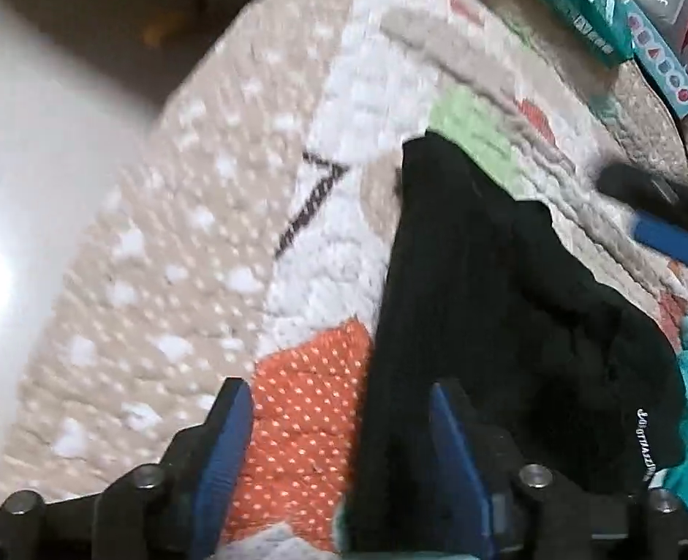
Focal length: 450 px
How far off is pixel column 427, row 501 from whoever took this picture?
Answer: 15.6 centimeters
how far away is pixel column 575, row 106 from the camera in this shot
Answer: 45.1 centimeters
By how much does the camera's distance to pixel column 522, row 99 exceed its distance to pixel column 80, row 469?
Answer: 22.2 centimeters
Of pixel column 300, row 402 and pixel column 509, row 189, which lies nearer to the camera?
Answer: Pixel column 300, row 402
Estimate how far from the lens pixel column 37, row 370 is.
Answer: 15.7 centimeters
